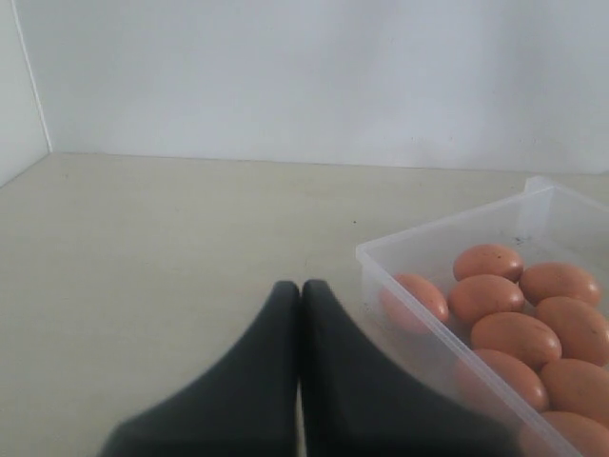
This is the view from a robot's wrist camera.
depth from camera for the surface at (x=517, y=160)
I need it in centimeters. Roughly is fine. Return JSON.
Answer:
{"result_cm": 67}
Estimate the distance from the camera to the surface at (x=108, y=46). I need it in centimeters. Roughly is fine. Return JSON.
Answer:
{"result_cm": 65}
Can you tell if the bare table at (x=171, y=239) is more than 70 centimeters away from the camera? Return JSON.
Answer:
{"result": false}
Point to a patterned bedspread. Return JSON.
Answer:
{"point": null}
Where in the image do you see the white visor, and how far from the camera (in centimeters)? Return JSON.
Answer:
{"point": null, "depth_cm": null}
